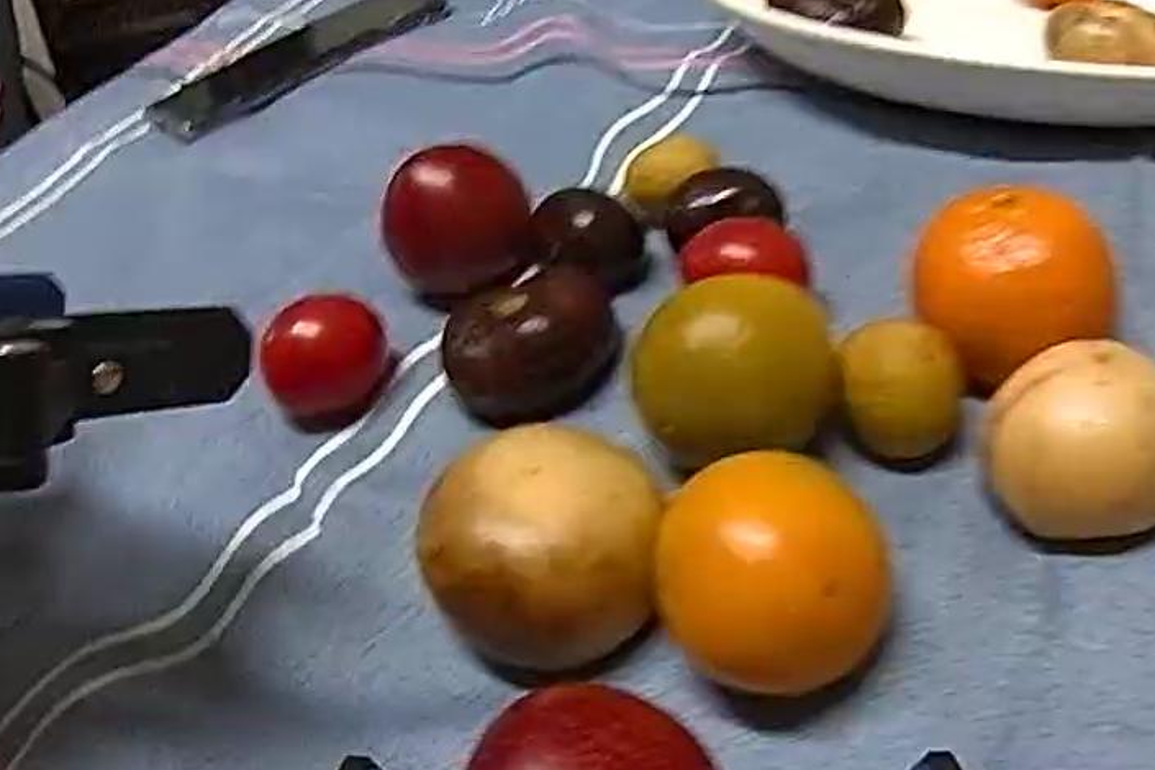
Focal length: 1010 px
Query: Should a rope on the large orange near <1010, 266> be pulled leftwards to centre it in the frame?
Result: yes
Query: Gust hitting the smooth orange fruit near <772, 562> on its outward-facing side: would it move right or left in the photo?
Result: left
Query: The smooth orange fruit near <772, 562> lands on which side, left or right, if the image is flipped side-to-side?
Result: left
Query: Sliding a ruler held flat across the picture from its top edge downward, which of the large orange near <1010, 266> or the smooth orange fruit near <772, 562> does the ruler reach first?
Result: the large orange
